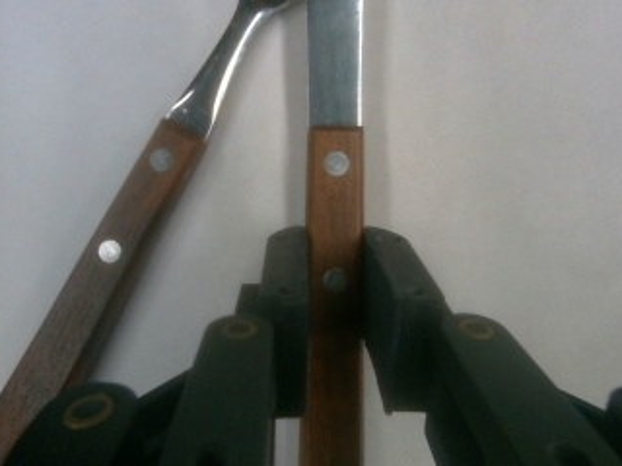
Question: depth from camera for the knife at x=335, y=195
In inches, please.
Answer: approximately 3.4 inches

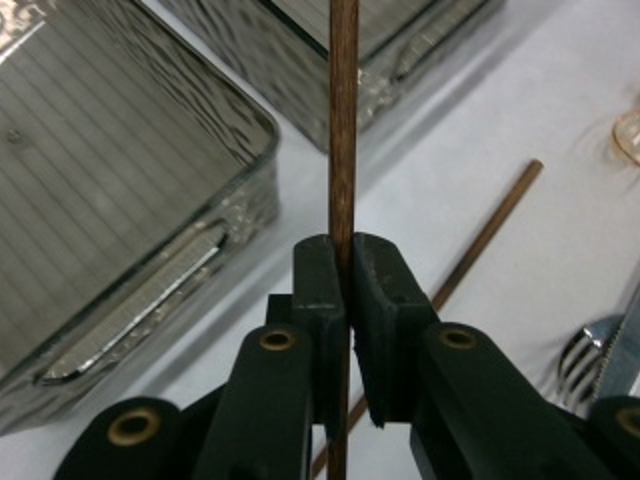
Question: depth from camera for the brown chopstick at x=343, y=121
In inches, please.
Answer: approximately 3.5 inches

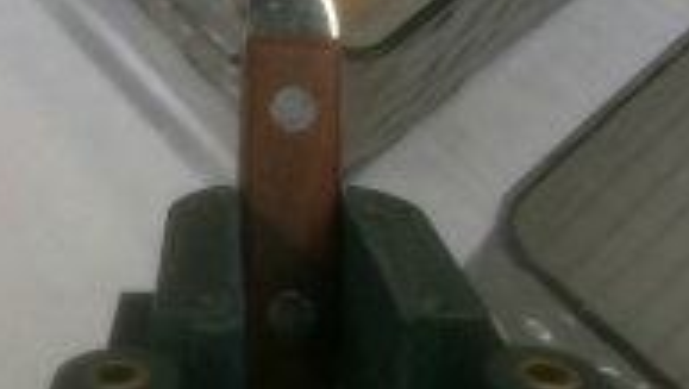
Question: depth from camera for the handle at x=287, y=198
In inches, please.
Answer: approximately 3.4 inches

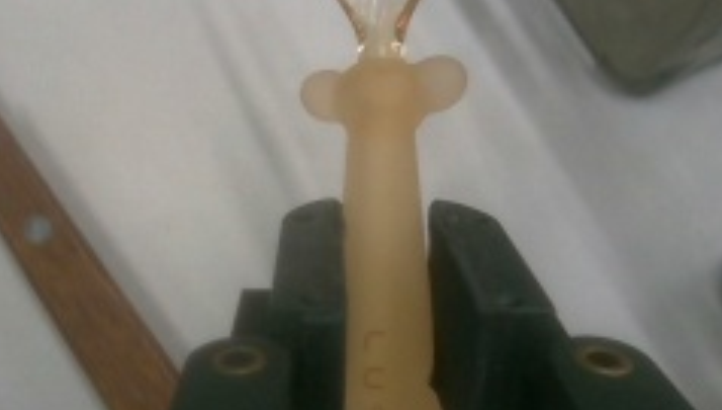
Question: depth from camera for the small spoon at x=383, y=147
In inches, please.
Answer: approximately 3.4 inches

